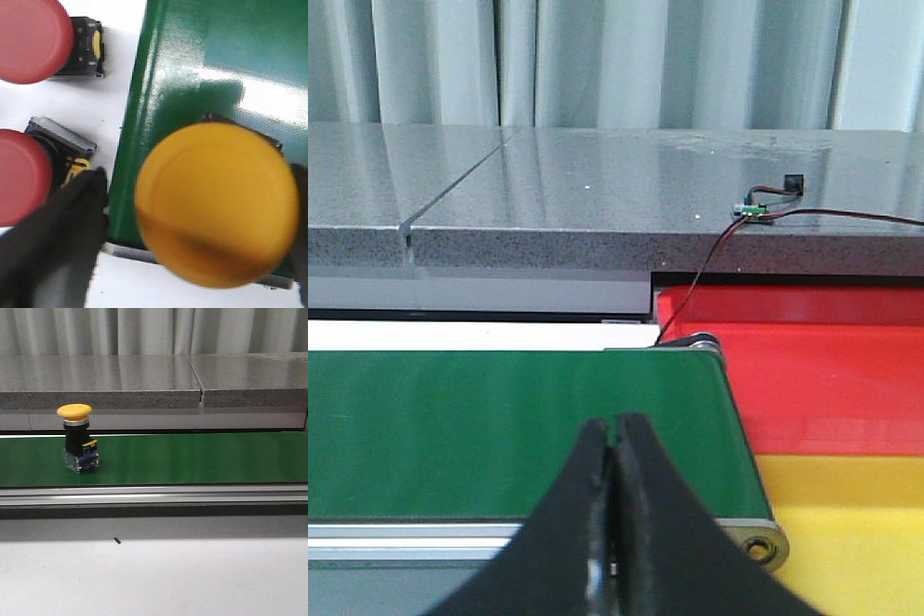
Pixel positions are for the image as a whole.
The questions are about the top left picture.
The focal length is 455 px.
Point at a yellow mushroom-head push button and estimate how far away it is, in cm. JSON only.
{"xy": [216, 203], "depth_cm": 10.3}
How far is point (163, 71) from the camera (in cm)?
18.2
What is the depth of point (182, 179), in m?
0.104
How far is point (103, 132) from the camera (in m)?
0.252
